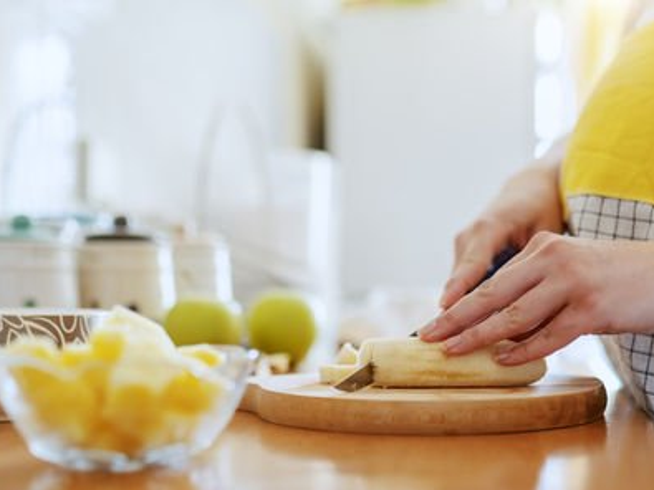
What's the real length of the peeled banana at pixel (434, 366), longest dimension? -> Approximately 15.3 cm.
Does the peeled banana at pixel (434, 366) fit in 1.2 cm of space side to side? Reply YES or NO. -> NO
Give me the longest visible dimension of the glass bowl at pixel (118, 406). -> Approximately 12.8 cm.
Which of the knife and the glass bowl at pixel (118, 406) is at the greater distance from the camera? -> My answer is the knife.
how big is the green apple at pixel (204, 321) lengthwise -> close to 7.1 cm
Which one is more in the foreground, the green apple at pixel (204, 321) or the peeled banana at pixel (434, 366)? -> Should be the peeled banana.
